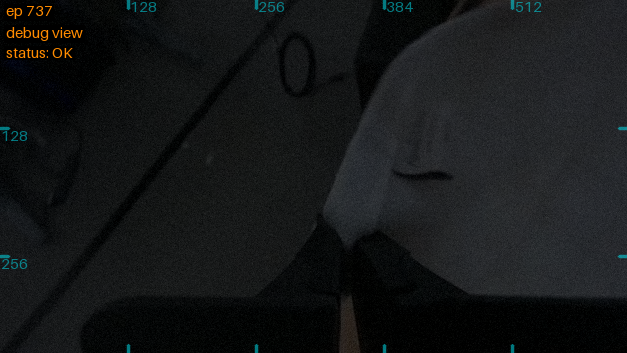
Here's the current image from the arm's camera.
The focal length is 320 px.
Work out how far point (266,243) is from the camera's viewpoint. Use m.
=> 1.30 m
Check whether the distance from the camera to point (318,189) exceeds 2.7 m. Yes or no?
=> no
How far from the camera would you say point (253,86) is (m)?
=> 1.63 m
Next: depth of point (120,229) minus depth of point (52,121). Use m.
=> -0.37 m
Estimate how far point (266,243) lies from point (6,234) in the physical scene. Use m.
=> 1.41 m
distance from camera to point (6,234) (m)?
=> 1.61 m
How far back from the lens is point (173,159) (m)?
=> 1.56 m
